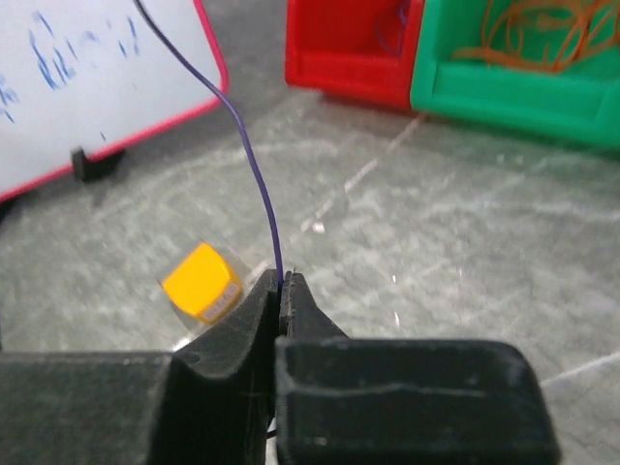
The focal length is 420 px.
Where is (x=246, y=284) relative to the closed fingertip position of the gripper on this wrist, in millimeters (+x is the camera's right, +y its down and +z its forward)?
(-34, 17, 135)

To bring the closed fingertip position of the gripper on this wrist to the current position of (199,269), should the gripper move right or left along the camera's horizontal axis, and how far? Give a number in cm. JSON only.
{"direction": "left", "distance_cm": 6.5}

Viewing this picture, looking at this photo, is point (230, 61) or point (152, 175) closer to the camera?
point (152, 175)

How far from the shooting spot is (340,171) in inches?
12.10

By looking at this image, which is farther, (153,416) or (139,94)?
(139,94)

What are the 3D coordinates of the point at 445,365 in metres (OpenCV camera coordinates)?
(0.010, 0.010, 0.033)

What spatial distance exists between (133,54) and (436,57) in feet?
0.85

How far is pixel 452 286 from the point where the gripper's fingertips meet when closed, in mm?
117

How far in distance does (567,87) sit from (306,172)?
174 millimetres

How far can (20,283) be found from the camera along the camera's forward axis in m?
0.39

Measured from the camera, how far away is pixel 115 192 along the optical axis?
0.41 metres

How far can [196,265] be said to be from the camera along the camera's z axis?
280 mm

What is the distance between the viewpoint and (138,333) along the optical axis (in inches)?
11.71

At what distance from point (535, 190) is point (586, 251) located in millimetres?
45

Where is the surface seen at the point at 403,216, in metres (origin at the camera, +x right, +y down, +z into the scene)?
(0.058, -0.010, 0.265)

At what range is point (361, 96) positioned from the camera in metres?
0.30

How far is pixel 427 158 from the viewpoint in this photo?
28.3 centimetres

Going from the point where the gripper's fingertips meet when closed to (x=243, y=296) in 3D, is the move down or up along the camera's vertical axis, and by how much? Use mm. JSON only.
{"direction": "down", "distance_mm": 25}

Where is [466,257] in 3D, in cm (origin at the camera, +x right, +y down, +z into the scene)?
(8.6, 1.4, 23.4)

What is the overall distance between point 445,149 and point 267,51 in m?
0.26

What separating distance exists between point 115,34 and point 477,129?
0.31 metres

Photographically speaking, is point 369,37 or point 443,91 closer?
point 443,91

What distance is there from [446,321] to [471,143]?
0.12 metres

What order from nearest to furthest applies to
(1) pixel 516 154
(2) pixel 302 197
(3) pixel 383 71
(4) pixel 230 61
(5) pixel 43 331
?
(1) pixel 516 154 < (3) pixel 383 71 < (2) pixel 302 197 < (5) pixel 43 331 < (4) pixel 230 61

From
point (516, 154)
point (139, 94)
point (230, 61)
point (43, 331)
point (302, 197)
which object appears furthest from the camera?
point (230, 61)

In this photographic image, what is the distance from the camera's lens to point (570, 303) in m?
0.20

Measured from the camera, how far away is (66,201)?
0.44m
